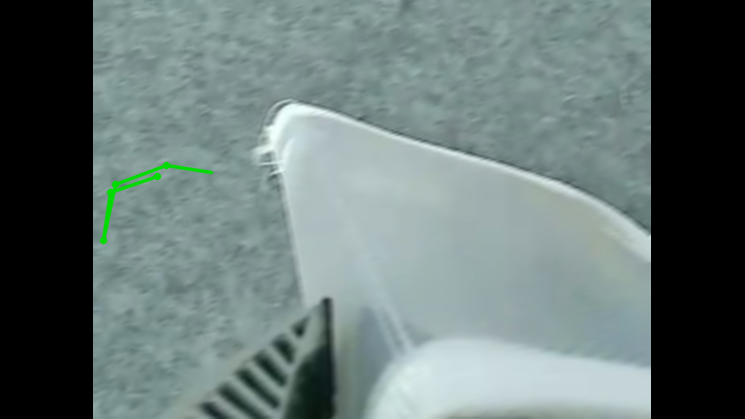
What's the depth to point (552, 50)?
The depth of point (552, 50) is 31.4 cm.

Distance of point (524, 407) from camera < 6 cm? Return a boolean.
false

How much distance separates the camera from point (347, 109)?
The depth of point (347, 109) is 30.0 cm.

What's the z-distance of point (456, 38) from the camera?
Point (456, 38) appears at a camera distance of 31.4 cm.

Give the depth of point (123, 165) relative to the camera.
Seen from the camera, point (123, 165) lies at a depth of 28.7 cm.

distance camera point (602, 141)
The camera is separated from point (602, 141) by 30.0 cm.

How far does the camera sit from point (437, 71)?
In camera coordinates, point (437, 71) has a depth of 30.8 cm.

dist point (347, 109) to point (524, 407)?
distance from point (347, 109) to point (524, 407) is roughly 21.0 cm

